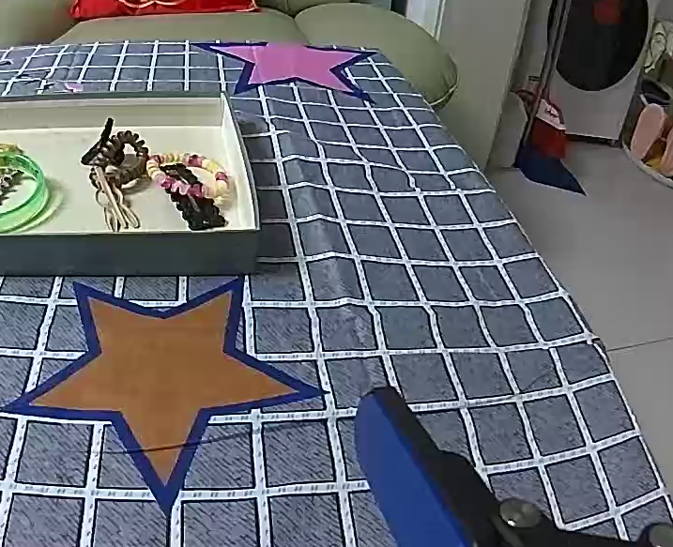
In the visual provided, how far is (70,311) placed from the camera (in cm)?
31.1

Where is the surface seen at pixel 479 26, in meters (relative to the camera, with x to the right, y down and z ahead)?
(0.402, -0.609, 1.367)

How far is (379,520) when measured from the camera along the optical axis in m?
0.26

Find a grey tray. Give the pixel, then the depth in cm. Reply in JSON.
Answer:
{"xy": [39, 251], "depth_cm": 31.2}

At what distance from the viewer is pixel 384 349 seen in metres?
0.34

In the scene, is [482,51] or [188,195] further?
[482,51]

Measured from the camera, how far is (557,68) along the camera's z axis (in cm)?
174.2

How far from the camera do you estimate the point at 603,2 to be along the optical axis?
5.466 ft

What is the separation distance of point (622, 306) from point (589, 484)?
127.4 centimetres

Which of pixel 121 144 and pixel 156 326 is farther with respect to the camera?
pixel 121 144

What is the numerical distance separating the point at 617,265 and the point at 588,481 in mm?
1416

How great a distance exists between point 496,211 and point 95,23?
0.95 m

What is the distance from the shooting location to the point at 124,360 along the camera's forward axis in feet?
0.96

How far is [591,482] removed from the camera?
0.954ft

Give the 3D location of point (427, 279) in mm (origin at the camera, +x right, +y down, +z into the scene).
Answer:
(64, 4, 399)

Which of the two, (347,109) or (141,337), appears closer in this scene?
(141,337)

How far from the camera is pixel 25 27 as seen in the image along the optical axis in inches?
35.41

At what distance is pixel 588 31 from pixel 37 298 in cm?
194.2
